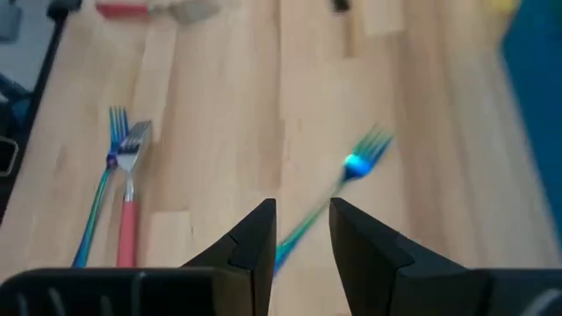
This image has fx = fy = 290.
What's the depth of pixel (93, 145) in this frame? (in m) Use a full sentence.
The camera's distance to pixel (93, 145) comes out to 0.338 m.

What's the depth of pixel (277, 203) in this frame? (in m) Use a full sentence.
The camera's distance to pixel (277, 203) comes out to 0.266 m.

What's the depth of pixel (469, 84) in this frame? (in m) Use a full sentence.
The camera's distance to pixel (469, 84) comes out to 0.263 m.

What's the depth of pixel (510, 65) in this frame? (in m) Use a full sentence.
The camera's distance to pixel (510, 65) comes out to 0.250 m.

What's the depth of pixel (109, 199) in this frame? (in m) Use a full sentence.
The camera's distance to pixel (109, 199) comes out to 0.308 m.

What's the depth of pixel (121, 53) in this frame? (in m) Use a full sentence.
The camera's distance to pixel (121, 53) comes out to 0.380 m.

